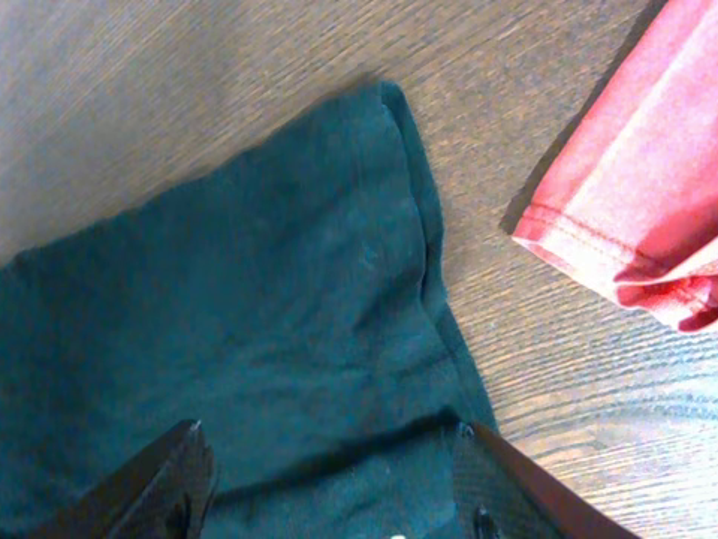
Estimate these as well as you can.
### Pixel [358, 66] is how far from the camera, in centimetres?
About 22.3 cm.

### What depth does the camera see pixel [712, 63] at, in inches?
About 6.8 in.

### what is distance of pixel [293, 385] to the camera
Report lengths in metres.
About 0.248 m.

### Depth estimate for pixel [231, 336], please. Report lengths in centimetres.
About 25.9 cm.

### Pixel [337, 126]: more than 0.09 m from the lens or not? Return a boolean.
True

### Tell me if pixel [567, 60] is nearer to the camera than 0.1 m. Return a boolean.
False

